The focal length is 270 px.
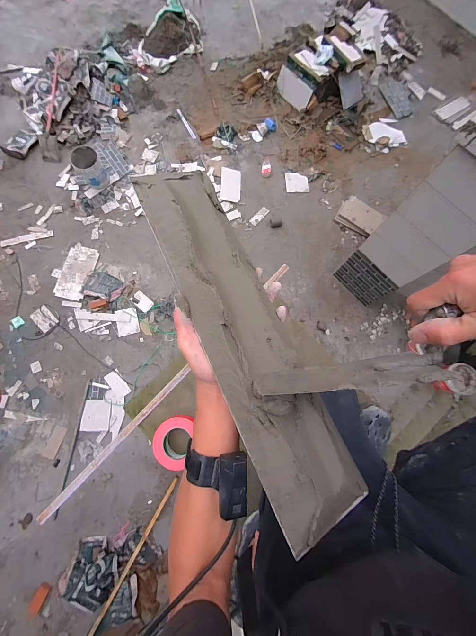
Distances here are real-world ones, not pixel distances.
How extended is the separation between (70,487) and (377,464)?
77.8 cm

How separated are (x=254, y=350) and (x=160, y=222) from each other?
0.22 meters

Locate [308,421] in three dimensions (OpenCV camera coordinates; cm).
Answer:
(8.6, 12.6, 32.6)

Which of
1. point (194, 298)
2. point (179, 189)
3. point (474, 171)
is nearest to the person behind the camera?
point (194, 298)

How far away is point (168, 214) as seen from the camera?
36.9cm

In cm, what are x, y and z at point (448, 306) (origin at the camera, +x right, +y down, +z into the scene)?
(20.3, -1.1, 25.7)

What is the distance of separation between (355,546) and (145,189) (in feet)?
2.09

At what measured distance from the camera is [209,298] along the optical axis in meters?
0.33

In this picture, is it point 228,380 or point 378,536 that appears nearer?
point 228,380

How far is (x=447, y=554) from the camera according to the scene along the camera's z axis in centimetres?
42.0

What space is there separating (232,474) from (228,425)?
5.7 centimetres

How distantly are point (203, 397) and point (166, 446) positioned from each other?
0.48 meters

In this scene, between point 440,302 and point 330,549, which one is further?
point 330,549

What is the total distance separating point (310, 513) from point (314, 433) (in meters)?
0.08

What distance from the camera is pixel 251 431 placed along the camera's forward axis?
306 millimetres

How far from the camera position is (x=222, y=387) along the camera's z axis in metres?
0.33

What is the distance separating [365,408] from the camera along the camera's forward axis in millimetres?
747

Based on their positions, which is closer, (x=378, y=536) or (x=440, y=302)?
(x=440, y=302)

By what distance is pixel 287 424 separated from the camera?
313 millimetres

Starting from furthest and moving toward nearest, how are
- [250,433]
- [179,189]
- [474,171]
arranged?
[474,171], [179,189], [250,433]

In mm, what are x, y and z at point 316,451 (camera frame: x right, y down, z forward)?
(94, 158, 317)

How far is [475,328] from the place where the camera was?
234 millimetres

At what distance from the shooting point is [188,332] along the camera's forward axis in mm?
341
